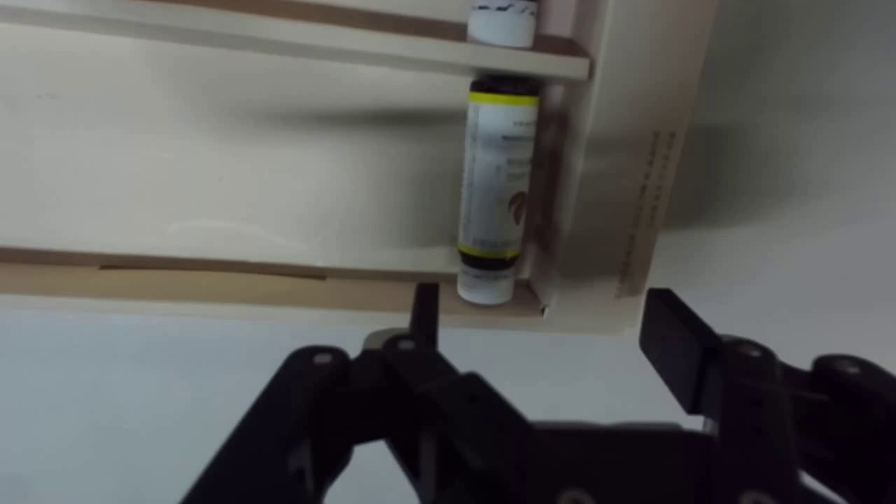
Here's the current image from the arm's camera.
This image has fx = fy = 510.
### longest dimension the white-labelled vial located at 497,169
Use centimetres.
7.8 cm

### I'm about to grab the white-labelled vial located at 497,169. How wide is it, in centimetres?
2.2 cm

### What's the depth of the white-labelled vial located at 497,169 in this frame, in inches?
6.5 in

